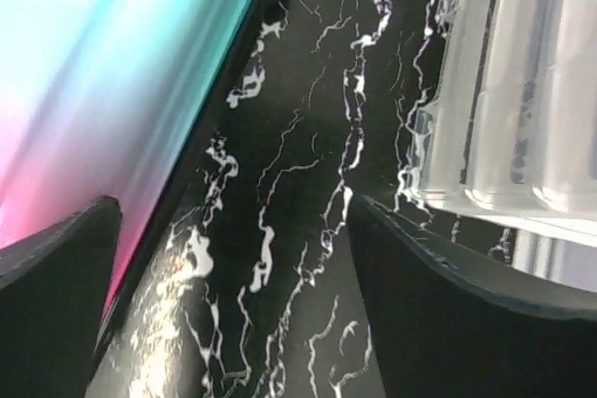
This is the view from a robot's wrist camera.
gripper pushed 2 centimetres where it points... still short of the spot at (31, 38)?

Yes.

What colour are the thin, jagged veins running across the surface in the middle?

The veins are white.

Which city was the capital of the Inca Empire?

Cusco was the capital of the Inca Empire.

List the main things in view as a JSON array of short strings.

["black surface with white veins", "shiny pink and teal object with a dark edge", "clear ridged plastic object", "two dark gripper fingers"]

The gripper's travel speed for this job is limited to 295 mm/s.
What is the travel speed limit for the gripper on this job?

295 mm/s

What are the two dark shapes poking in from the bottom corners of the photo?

The gripper's fingers

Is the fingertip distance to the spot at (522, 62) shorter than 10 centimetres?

No.

